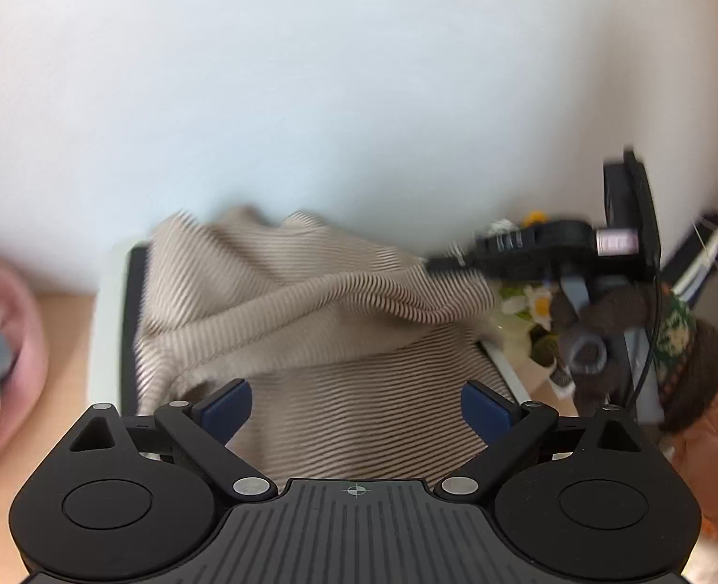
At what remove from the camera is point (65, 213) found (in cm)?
25.8

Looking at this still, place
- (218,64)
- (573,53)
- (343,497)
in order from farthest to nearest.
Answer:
(573,53) → (218,64) → (343,497)

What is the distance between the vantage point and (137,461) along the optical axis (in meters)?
0.060

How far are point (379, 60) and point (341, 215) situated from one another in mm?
192

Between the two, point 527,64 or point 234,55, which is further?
point 527,64

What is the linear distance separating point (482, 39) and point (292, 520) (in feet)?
1.367

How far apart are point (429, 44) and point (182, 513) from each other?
1.263 ft

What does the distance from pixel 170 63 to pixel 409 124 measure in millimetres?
255

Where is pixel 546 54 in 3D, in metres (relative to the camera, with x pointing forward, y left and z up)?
(0.315, -0.232, 0.295)

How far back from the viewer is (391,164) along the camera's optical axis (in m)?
0.389

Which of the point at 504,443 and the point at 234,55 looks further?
the point at 234,55

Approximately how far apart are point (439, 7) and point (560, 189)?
39.2cm

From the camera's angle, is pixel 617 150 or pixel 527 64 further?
pixel 617 150

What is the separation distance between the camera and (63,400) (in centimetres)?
23.8

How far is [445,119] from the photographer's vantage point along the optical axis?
363mm

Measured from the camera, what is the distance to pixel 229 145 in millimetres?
300

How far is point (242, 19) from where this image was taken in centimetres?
21.4

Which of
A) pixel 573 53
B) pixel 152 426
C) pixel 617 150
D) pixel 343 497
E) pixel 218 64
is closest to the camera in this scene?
pixel 343 497

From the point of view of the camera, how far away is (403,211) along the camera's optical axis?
452 mm

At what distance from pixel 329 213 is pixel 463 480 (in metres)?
0.377

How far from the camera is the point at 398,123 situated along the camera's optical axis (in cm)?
35.1

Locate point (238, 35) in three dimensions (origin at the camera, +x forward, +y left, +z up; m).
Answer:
(0.224, 0.100, 0.215)

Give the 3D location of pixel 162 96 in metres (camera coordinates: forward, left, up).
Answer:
(0.235, 0.169, 0.171)
